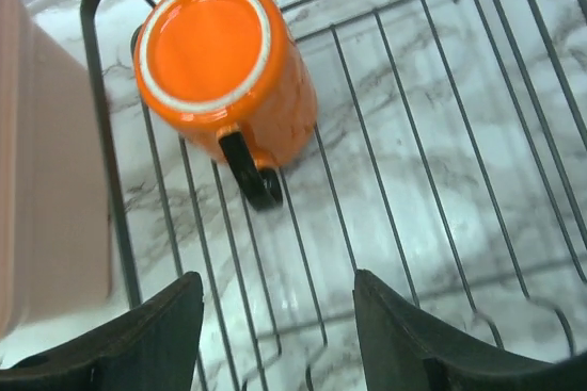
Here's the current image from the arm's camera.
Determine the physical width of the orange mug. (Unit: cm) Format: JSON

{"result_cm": 7.3}

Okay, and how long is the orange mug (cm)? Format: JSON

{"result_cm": 11.5}

